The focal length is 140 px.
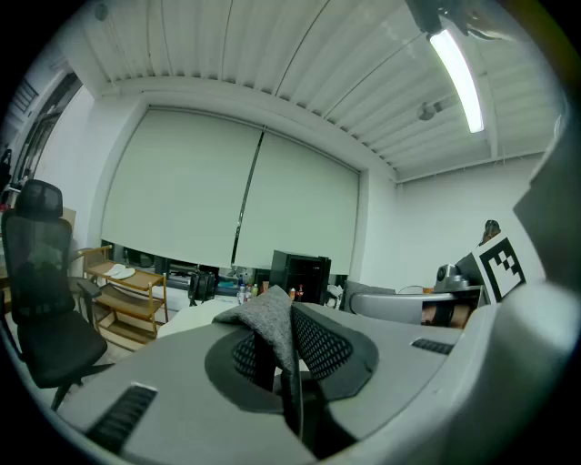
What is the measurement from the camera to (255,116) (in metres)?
1.384

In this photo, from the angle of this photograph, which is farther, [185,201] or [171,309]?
[185,201]

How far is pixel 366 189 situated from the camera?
2.035 meters

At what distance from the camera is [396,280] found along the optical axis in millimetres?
2185

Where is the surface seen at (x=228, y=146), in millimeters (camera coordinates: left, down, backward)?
(729, -1023, -1391)

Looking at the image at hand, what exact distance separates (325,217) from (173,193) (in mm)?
1862

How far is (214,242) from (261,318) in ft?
4.828

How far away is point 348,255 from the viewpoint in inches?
79.96

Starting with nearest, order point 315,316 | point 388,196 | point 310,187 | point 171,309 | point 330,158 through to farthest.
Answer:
point 315,316 < point 171,309 < point 310,187 < point 330,158 < point 388,196

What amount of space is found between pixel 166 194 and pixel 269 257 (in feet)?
4.400

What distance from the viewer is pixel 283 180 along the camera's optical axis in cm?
164.0

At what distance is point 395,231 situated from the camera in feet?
7.602

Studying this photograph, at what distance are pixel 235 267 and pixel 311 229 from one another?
3.359ft

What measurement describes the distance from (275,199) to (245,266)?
835 millimetres

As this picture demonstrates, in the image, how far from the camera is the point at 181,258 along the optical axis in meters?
1.188

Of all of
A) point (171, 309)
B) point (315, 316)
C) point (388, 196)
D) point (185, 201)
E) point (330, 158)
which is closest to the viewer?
point (315, 316)

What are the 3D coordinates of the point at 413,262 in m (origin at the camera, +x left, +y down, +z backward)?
(-2.274, 0.552, -2.011)

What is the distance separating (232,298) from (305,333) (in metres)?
1.628

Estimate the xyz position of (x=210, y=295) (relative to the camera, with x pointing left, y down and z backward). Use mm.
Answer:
(812, 635, -1206)

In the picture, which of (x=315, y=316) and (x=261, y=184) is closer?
(x=315, y=316)

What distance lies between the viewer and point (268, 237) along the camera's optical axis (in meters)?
1.554

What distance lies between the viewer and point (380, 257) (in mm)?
2068

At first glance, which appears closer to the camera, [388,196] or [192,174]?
[192,174]
